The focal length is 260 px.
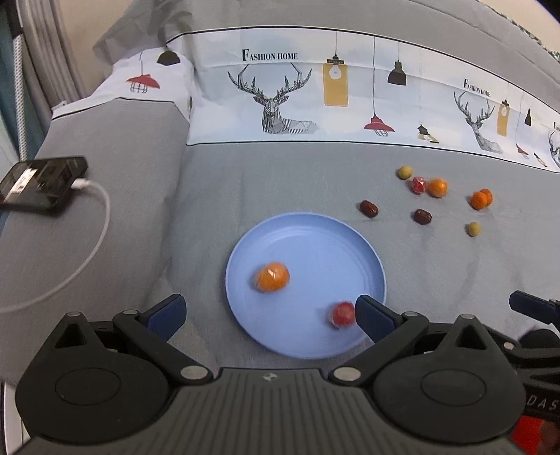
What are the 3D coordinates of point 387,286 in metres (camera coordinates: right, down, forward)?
(0.154, 0.070, 0.323)

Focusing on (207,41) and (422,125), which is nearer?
(207,41)

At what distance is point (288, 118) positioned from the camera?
21.42 inches

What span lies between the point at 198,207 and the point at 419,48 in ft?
2.14

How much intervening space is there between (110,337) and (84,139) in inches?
12.35

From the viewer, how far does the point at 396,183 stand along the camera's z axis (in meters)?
0.44

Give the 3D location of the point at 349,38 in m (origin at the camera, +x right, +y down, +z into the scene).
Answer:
(0.178, -0.455, 0.460)

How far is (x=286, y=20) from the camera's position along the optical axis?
0.43 metres

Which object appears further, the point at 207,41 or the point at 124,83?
the point at 207,41

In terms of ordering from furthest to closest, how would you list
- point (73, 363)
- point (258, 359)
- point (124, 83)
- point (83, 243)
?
point (124, 83) → point (258, 359) → point (83, 243) → point (73, 363)

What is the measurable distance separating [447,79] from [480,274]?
0.54 m

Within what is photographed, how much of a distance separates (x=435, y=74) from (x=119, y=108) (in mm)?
730

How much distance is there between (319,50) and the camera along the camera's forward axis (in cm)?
48.3

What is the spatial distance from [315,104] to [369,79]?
0.16m

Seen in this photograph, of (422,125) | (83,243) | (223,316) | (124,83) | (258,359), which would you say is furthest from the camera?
(422,125)

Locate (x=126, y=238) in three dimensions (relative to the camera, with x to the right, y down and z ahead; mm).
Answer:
(-147, 4, 232)

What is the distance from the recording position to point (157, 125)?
33.7 centimetres

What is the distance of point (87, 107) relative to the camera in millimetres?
304

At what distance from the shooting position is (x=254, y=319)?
29.1 centimetres

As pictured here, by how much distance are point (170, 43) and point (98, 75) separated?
0.43 m

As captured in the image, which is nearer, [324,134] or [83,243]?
[83,243]

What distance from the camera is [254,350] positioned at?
273mm

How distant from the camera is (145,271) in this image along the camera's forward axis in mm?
248
